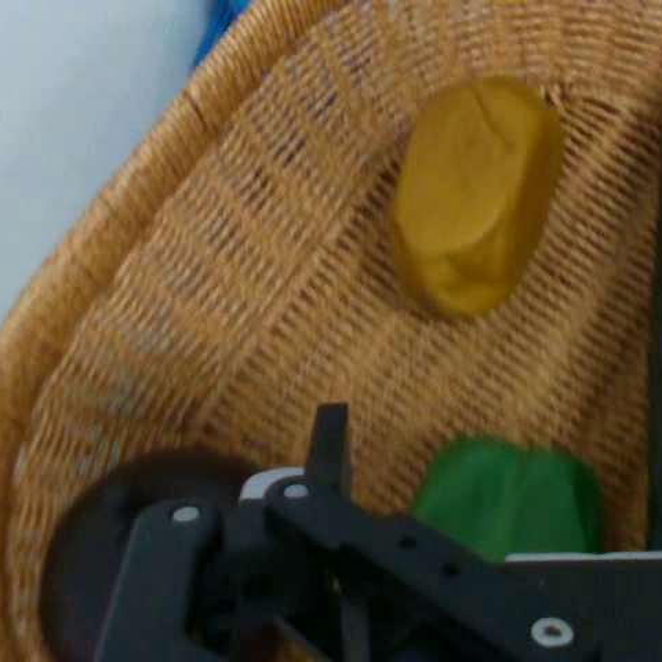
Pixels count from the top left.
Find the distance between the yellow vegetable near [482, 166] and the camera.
I'd estimate 28.5 cm.
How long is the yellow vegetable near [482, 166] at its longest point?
Looks like 8.6 cm.
